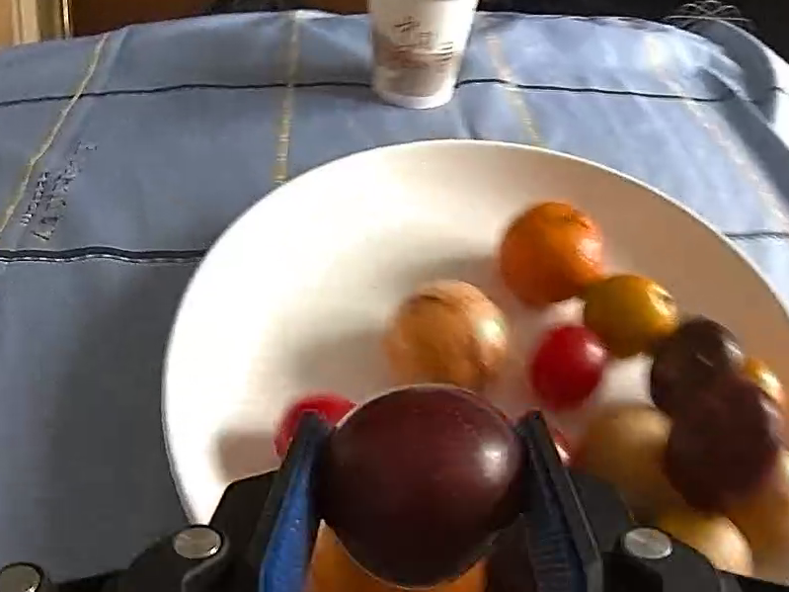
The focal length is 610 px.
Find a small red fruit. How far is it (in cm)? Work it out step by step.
Position in the image: (568, 366)
Opposite edges: (534, 349), (596, 388)
Span in pixels = √((596 − 534)² + (388 − 349)²) = 73 px
Real span ≈ 2.7 cm
Depth = focal length × real span ÷ span in pixels = 610 × 2.7 ÷ 73 = 22.6 cm
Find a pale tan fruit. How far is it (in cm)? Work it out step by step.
Position in the image: (446, 333)
Opposite edges: (388, 325), (510, 345)
Span in pixels = √((510 − 388)² + (345 − 325)²) = 124 px
Real span ≈ 4.4 cm
Depth = focal length × real span ÷ span in pixels = 610 × 4.4 ÷ 124 = 21.6 cm
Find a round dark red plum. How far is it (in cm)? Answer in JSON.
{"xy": [425, 484], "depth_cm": 9.8}
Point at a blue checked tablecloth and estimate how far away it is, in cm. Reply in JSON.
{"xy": [35, 321], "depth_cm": 23.4}
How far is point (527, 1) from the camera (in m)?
1.081
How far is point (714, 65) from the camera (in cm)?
49.4
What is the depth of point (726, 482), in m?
0.151
